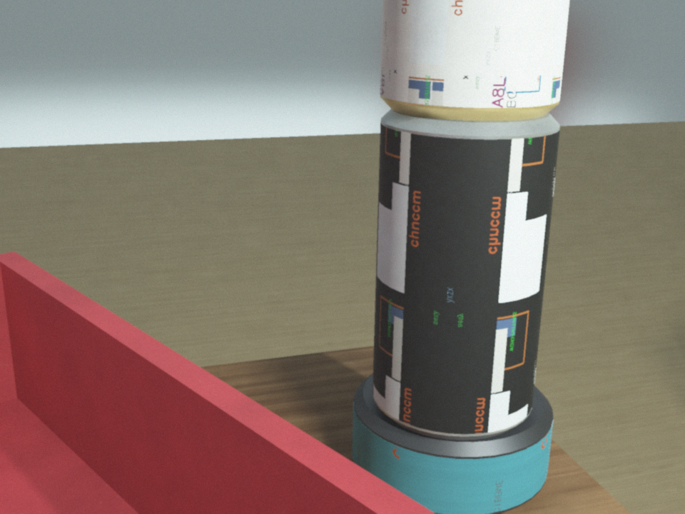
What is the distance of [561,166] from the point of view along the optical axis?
4.07 metres

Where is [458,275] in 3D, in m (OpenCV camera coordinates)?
(0.041, 0.006, 0.284)

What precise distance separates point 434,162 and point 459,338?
0.07 m

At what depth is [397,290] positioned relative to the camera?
0.980ft

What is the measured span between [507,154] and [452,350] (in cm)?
7.4

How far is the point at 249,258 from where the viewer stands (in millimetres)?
2603

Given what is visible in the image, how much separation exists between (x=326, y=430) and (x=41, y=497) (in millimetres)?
129

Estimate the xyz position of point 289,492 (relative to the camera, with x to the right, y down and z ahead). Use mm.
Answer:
(-15, 67, 228)

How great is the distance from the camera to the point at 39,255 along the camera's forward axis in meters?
2.60

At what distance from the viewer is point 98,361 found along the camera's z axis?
0.31 metres

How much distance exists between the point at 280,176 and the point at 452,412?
3.50 metres

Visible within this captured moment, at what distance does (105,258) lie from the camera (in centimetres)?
258.1

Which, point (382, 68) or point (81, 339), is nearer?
point (382, 68)

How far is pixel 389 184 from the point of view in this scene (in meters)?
0.29

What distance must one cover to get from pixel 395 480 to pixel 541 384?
154.1 centimetres

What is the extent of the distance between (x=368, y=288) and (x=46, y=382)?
2002mm

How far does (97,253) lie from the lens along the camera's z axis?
2.62 m

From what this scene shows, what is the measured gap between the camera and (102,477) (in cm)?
33.6

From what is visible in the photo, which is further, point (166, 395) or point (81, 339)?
point (81, 339)

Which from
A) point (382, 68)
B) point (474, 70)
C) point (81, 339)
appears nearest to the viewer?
point (474, 70)

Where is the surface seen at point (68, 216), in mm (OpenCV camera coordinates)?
(-1039, -153, 3042)

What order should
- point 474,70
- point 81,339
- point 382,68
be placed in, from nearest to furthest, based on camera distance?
point 474,70 → point 382,68 → point 81,339

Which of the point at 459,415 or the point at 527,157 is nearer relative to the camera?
the point at 527,157
